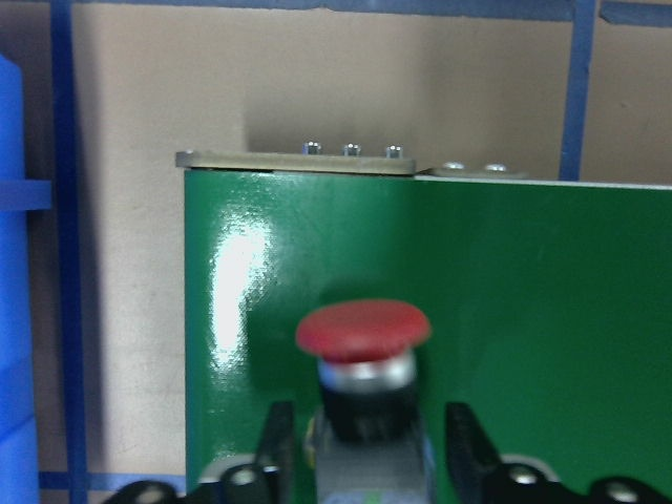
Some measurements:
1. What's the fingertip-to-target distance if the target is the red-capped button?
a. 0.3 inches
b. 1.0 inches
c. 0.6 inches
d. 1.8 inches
d
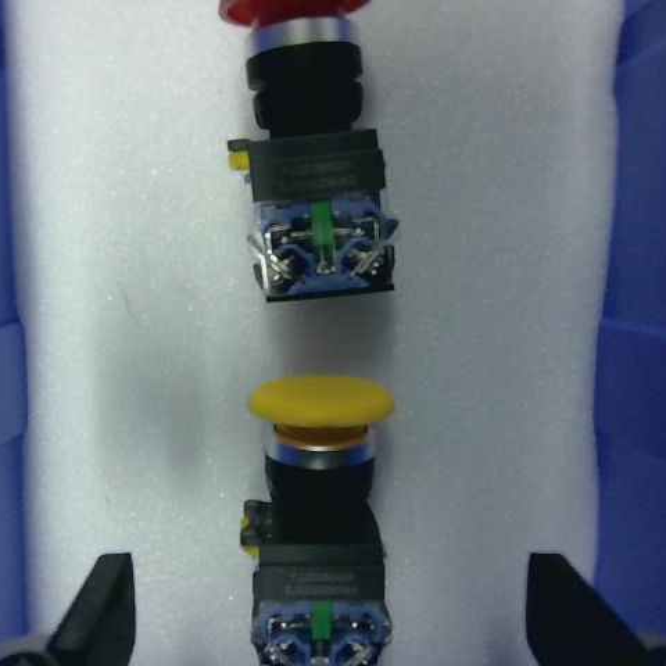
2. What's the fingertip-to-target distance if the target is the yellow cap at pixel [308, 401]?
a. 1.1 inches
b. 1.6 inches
b
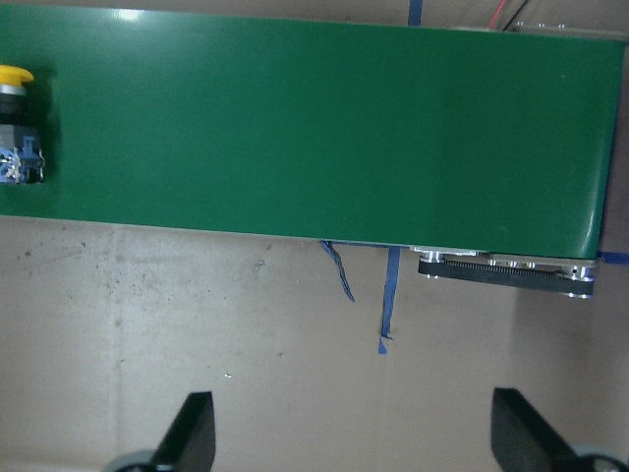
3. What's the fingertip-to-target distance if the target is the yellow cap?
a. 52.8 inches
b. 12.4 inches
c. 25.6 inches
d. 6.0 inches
b
